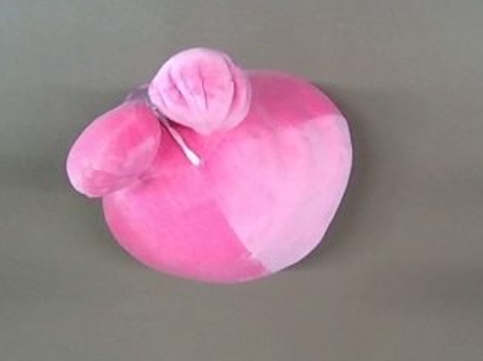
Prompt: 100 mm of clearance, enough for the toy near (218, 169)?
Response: No.

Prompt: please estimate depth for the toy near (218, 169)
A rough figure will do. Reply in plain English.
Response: I'd say 368 mm.

